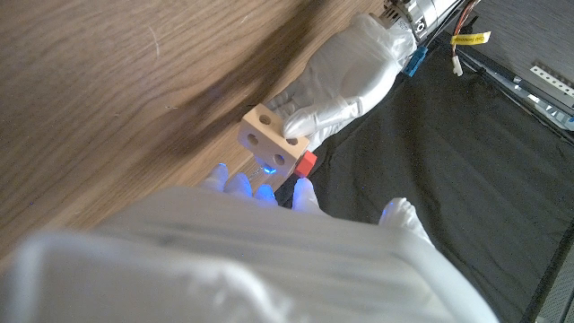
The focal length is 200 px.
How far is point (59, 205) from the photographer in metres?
0.174

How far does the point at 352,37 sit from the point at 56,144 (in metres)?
0.275

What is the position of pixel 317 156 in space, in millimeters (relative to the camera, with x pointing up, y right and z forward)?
(42, 105, 772)

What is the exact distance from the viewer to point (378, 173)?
75.1 centimetres

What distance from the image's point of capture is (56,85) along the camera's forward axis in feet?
0.413

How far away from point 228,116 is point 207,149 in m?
0.053

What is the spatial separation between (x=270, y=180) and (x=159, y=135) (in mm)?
388

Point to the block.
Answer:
[271,142]

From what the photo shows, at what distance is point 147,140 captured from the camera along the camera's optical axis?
0.653ft

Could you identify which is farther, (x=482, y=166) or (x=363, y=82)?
(x=482, y=166)

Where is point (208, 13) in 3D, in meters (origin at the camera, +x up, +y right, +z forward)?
(0.118, -0.068, 0.165)

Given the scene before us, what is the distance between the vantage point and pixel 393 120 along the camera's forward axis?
0.814m

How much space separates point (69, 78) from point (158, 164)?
0.368 feet

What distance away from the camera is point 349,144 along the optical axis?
2.576ft

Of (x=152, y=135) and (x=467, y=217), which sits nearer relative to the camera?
(x=152, y=135)

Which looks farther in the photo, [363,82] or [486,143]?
[486,143]

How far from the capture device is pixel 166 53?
16.1 centimetres

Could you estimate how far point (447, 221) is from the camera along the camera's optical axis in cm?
70.2
